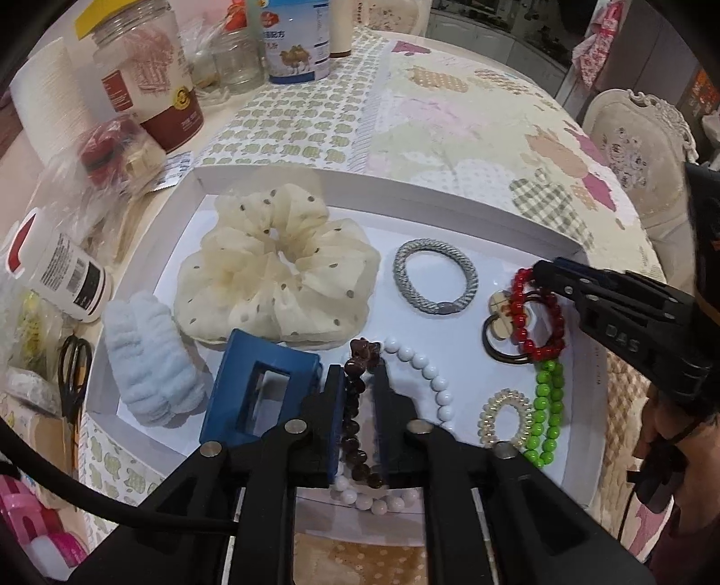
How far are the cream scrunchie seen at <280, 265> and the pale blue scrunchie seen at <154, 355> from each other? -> 88 millimetres
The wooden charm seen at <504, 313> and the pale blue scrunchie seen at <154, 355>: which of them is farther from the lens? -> The wooden charm
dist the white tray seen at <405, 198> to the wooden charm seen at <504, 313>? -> 107 millimetres
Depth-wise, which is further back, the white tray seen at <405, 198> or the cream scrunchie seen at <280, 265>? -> The white tray
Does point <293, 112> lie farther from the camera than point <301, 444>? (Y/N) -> Y
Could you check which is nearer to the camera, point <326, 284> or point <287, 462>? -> Point <287, 462>
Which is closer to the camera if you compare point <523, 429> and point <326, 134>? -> Point <523, 429>
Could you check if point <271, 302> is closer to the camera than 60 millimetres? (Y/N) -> N
